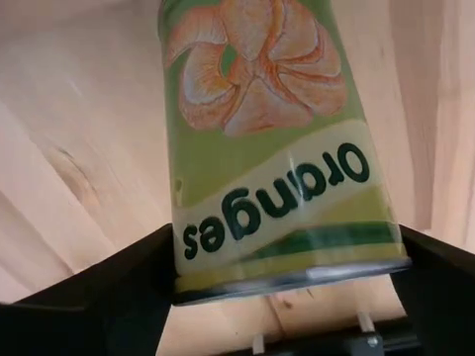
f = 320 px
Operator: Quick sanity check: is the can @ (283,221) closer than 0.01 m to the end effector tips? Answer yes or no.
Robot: no
